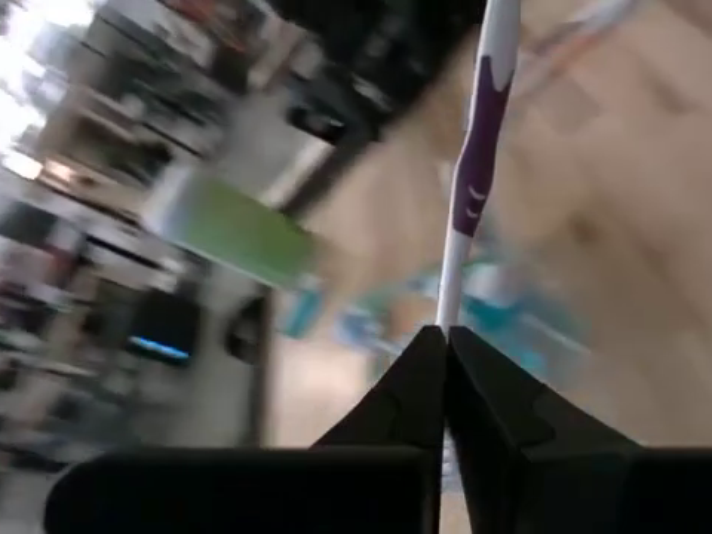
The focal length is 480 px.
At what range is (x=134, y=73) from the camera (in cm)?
418.4

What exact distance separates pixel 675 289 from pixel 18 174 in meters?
4.65

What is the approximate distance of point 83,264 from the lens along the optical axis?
403.8cm

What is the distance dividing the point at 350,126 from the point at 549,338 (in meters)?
0.22

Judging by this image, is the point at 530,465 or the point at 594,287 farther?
the point at 594,287

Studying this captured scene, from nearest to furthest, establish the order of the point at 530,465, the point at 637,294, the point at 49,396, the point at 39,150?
the point at 530,465 < the point at 637,294 < the point at 49,396 < the point at 39,150

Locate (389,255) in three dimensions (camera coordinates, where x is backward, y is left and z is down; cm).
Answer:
(-57.5, -4.1, -1.3)

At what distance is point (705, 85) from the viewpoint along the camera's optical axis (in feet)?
1.06

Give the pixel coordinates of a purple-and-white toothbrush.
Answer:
[475, 165]

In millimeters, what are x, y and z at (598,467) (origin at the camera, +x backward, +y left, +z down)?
(-40, -21, 18)

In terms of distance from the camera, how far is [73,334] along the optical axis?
3.78 metres

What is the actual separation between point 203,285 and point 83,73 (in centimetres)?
193.9

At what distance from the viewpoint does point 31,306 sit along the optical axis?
3727 millimetres

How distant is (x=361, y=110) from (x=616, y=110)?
0.703ft

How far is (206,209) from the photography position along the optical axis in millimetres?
664

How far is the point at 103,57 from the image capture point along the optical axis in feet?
13.43

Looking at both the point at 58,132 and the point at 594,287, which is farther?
the point at 58,132

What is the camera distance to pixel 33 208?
3962mm
